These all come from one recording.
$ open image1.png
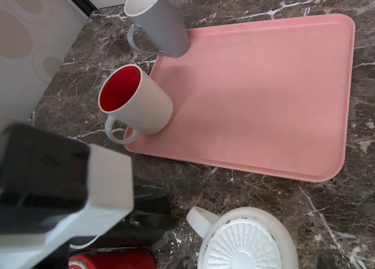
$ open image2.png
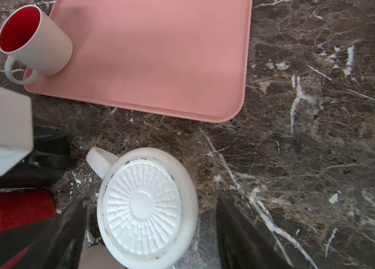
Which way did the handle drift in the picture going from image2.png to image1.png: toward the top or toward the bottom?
toward the bottom
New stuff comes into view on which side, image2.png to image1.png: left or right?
left
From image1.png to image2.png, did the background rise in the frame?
yes
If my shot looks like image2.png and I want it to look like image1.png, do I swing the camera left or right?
left
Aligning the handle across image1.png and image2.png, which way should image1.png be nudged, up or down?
up
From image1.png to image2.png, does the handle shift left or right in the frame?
left
